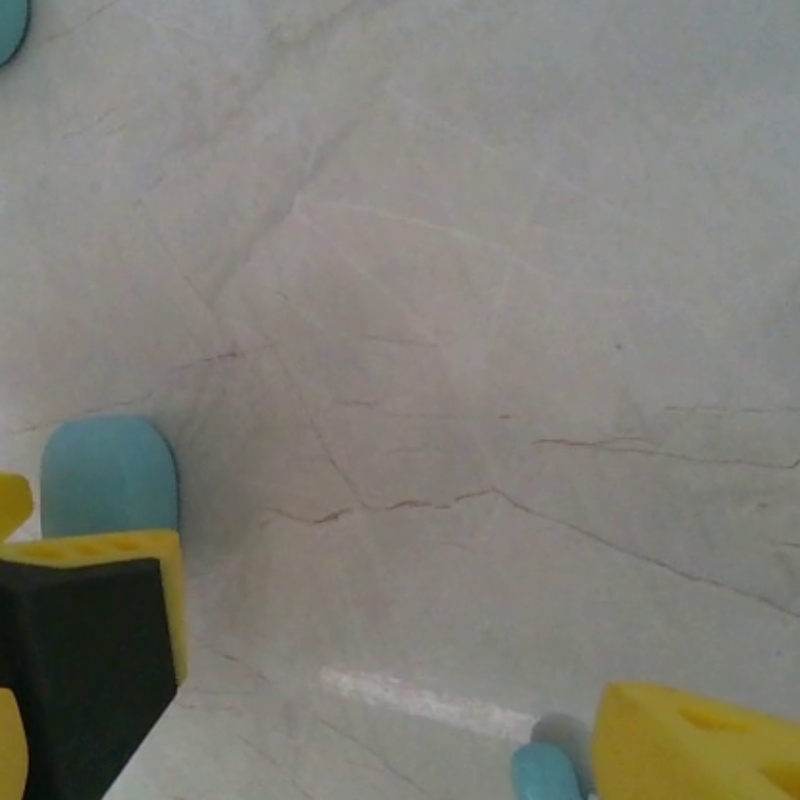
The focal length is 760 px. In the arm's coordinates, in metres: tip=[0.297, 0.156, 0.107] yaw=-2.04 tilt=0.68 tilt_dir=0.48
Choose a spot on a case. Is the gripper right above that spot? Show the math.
Case: at (108, 473)
Where the gripper would land: (535, 560)
Error right in the picture ≈ -0.119 m
Error up in the picture ≈ 0.015 m
Picture right, in the arm's axes = (cos(yaw), sin(yaw)) = (cos(-2.04), sin(-2.04)) = (-0.452, -0.892)
Picture up, in the arm's axes = (-sin(yaw), cos(yaw)) = (0.892, -0.452)
Move = error right × picture right + error up × picture up = -0.119 × (-0.452, -0.892) + 0.015 × (0.892, -0.452) = (0.067, 0.099) m
Goal = tip + move = (0.297, 0.156) + (0.067, 0.099) = (0.364, 0.255) m
Distance to move = √(0.067² + 0.099²) = 0.120 m
Lined up (within 0.02 m)? 0.120 ≥ 0.02, so no
